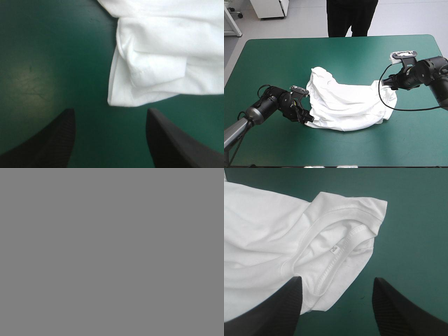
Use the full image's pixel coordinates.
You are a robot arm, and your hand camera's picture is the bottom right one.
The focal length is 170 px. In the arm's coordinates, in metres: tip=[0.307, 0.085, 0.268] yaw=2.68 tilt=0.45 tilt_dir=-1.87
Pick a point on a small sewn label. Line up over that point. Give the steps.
Small sewn label: at (333, 249)
Where the gripper would land: (343, 270)
Error right in the image: about -0.017 m
Error up in the image: about 0.035 m
Image right, in the arm's axes = (cos(yaw), sin(yaw)) = (cos(2.68), sin(2.68)) = (-0.895, 0.445)
Image up, in the arm's axes = (-sin(yaw), cos(yaw)) = (-0.445, -0.895)
Move = error right * image right + error up * image up = -0.017 * (-0.895, 0.445) + 0.035 * (-0.445, -0.895) = (0.000, -0.039) m
New position = tip + move = (0.307, 0.085) + (0.000, -0.039) = (0.307, 0.046) m
Distance to move = sqrt(0.000^2 + (-0.039)^2) = 0.039 m
Lined up already (within 0.02 m)? 0.039 >= 0.02, so no
